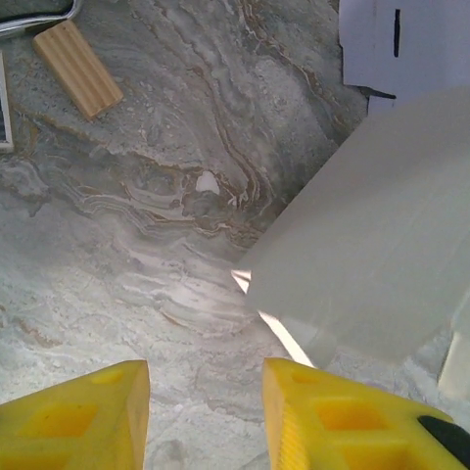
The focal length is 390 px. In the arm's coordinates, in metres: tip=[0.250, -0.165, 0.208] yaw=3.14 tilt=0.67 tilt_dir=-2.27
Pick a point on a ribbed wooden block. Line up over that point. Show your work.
Ribbed wooden block: at (79, 70)
Where the gripper would land: (76, 298)
Error right in the image: about -0.003 m
Error up in the image: about 0.154 m
Image right, in the arm's axes = (cos(yaw), sin(yaw)) = (cos(3.14), sin(3.14)) = (-1.000, 0.002)
Image up, in the arm's axes = (-sin(yaw), cos(yaw)) = (-0.002, -1.000)
Move = error right * image right + error up * image up = -0.003 * (-1.000, 0.002) + 0.154 * (-0.002, -1.000) = (0.003, -0.154) m
New position = tip + move = (0.250, -0.165) + (0.003, -0.154) = (0.253, -0.319) m
Length of the move = sqrt(0.003^2 + (-0.154)^2) = 0.154 m
Already lined up (within 0.02 m)? 0.154 >= 0.02, so no
